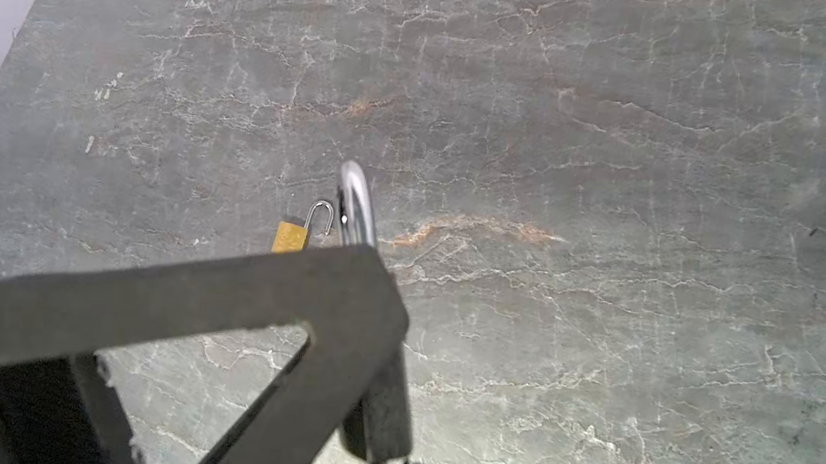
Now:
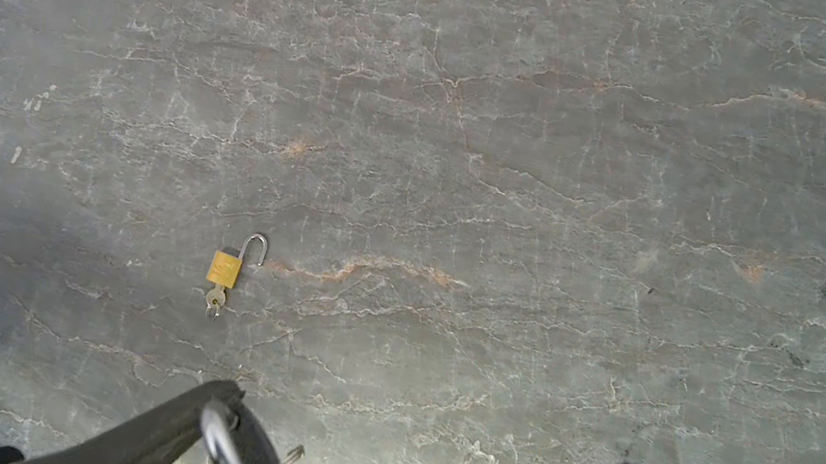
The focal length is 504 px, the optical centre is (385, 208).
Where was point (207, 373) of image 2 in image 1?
[277, 353]
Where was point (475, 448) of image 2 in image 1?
[588, 434]
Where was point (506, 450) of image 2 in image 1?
[629, 437]
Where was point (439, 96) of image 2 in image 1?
[518, 29]
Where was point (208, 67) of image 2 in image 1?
[265, 34]
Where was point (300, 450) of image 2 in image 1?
hidden
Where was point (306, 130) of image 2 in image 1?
[369, 85]
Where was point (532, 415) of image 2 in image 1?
[660, 393]
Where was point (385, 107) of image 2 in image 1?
[455, 50]
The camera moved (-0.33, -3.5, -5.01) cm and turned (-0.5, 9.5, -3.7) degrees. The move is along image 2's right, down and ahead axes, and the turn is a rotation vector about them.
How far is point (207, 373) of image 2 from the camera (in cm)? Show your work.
Match in image 1: (277, 353)
Lens distortion: small, but non-square pixels can throw off triangulation
Depth by eye ~ 41.3 cm
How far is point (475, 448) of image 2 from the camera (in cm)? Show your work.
Match in image 1: (588, 434)
Lens distortion: small, but non-square pixels can throw off triangulation
Depth by eye ~ 38.1 cm
